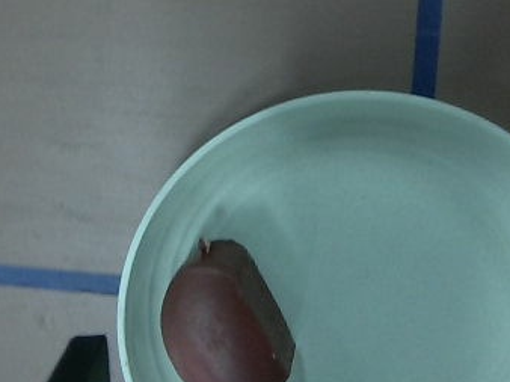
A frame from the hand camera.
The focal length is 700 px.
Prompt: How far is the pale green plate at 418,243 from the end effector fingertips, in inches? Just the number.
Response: 5.7

